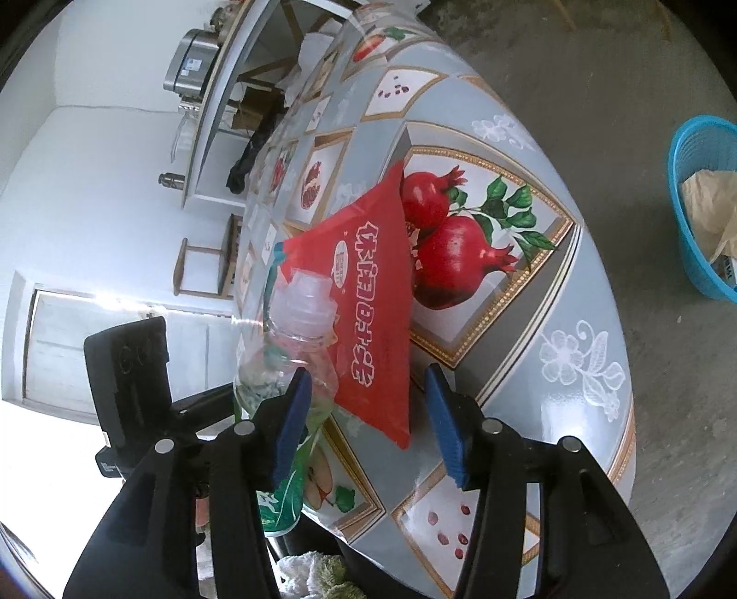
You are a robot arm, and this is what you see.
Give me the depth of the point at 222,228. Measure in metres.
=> 1.783 metres
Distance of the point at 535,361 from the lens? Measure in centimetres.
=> 9.1 centimetres
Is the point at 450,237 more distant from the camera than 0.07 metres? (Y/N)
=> Y
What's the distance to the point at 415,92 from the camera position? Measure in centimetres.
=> 15.2 centimetres
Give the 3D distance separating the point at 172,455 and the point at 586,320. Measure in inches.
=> 5.7 inches
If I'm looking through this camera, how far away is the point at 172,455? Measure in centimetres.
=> 6.0 centimetres
